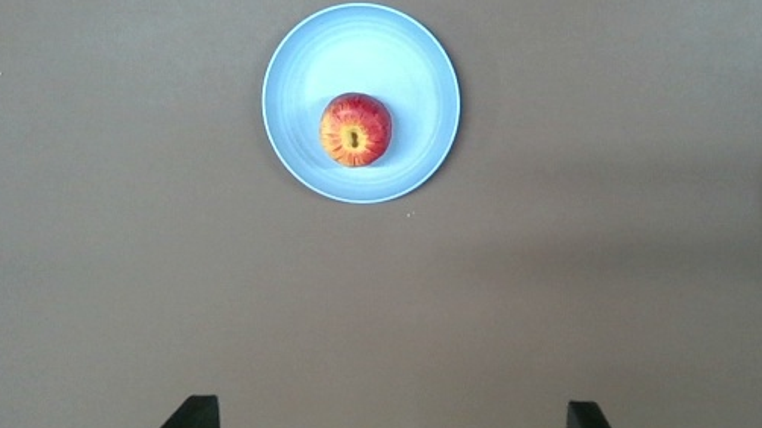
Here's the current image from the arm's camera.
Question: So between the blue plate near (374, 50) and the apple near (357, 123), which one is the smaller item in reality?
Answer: apple

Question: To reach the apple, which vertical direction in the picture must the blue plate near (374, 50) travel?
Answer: down

